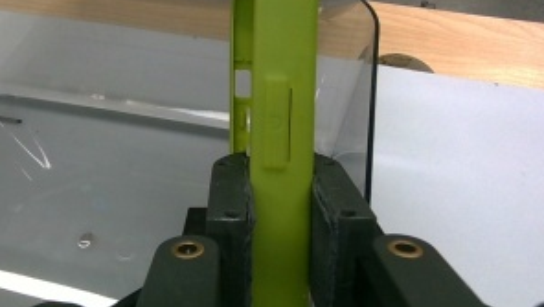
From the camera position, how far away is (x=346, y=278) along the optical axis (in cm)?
7.6

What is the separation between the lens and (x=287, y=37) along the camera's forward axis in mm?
73

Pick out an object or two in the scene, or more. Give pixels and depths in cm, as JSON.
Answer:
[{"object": "green case", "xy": [274, 114], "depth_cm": 7.3}]

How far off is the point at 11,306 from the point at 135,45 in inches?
7.07

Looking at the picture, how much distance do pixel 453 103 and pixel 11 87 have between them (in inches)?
11.06

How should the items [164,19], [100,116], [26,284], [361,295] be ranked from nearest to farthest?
1. [361,295]
2. [26,284]
3. [100,116]
4. [164,19]

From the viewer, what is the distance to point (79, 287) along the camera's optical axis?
0.180 m

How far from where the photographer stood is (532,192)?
22.1 centimetres

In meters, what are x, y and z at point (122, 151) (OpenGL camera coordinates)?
(-0.086, 0.001, -0.224)

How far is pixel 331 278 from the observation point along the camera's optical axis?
75 mm

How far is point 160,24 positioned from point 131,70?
0.048 meters

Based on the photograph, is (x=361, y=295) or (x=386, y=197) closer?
(x=361, y=295)

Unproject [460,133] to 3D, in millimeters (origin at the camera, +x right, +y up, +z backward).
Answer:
(109, 12, -241)

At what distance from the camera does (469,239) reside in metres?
0.204

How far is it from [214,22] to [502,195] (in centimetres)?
21.1

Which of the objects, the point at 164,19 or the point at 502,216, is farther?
the point at 164,19

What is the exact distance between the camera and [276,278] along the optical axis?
0.089 meters

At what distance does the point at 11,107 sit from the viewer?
0.783ft
